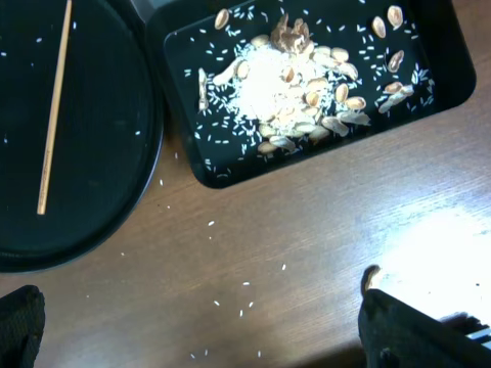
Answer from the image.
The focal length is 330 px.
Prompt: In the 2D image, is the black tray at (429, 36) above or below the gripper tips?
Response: In the 2D image, the black tray at (429, 36) is above the gripper tips.

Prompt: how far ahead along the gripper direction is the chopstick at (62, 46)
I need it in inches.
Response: Close to 13.0 inches.

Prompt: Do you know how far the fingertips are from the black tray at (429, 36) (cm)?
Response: The black tray at (429, 36) is 36.8 centimeters away.

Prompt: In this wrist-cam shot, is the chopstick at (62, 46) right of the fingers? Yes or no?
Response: No.

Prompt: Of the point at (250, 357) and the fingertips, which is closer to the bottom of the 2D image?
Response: The point at (250, 357) is nearer the bottom of the 2D image than the fingertips.

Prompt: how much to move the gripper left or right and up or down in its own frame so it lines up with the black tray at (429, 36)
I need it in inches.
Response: You'd move 8.8 inches to the right and 2.7 inches up.

